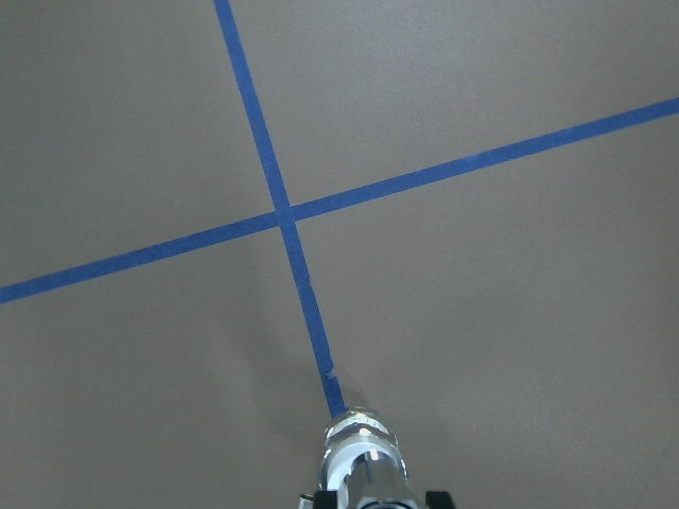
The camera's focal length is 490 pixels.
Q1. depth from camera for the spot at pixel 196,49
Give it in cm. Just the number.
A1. 31.6

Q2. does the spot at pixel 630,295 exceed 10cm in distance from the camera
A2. yes

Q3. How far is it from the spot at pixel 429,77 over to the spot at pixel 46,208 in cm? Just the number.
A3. 25.7

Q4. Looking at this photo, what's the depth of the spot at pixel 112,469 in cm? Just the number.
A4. 29.5

